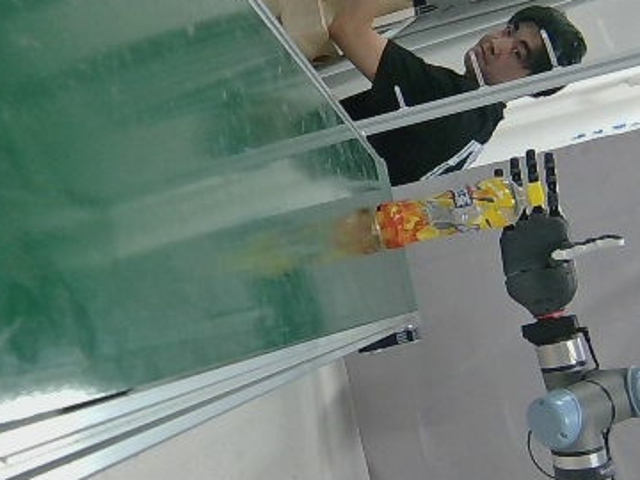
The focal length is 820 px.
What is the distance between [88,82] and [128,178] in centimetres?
3.9

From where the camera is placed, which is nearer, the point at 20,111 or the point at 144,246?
the point at 20,111

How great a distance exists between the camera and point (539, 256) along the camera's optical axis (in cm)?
137.5

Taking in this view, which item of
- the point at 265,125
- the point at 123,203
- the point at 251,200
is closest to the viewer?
the point at 123,203

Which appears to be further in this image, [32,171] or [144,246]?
[144,246]

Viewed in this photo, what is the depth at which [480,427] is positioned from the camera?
170.4 cm

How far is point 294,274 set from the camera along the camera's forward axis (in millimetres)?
575

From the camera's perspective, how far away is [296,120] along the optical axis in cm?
72.6

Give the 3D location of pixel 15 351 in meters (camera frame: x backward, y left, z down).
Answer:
(-0.201, 0.077, 0.028)

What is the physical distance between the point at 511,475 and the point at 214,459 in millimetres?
960

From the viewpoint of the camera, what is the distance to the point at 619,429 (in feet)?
5.474

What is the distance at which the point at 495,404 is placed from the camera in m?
1.701

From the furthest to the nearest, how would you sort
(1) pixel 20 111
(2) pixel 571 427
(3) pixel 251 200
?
(2) pixel 571 427 → (3) pixel 251 200 → (1) pixel 20 111

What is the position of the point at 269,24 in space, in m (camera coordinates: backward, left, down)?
(-0.688, 0.043, -0.183)

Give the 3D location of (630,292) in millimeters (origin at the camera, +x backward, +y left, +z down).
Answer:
(-1678, -603, 101)

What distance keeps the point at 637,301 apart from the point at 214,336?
1.472m

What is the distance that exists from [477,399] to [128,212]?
1506 millimetres

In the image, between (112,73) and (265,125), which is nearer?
(112,73)

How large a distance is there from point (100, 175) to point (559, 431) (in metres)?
1.052

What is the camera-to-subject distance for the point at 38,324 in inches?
8.45

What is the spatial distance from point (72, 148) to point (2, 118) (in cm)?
4.0

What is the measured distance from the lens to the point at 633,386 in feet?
4.157

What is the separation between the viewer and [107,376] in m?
0.250
